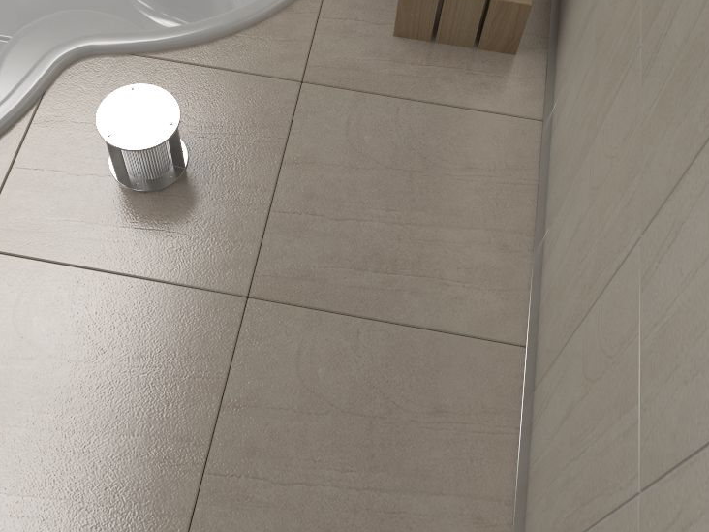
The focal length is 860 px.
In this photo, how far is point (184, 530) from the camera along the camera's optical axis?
4.27 feet

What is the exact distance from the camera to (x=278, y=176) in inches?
64.8

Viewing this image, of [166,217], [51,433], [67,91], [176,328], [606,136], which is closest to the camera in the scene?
[606,136]

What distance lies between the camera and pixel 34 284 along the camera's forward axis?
149 cm

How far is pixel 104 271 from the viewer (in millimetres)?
1513

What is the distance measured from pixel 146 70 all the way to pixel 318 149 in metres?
0.40

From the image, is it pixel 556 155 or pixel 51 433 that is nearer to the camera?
pixel 51 433

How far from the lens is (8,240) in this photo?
1.53 meters

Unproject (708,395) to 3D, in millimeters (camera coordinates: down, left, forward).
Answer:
(110, -301, 744)

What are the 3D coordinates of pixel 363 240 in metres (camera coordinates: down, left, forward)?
(-0.05, -0.02, 1.57)

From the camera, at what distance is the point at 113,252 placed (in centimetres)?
153

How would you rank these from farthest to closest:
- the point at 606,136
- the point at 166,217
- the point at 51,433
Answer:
the point at 166,217 > the point at 51,433 > the point at 606,136

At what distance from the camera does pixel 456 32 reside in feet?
5.85

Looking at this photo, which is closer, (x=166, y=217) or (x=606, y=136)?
(x=606, y=136)

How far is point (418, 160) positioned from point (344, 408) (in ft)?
1.73

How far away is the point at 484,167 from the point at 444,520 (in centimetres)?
68

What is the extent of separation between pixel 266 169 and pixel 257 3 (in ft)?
1.36

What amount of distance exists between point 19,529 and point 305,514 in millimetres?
436

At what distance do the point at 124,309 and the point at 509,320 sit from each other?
672 millimetres

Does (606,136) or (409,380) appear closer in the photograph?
(606,136)

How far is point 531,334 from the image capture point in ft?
4.92

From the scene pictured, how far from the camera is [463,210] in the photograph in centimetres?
162

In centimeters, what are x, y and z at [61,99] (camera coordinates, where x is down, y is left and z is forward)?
(-33, 58, 169)
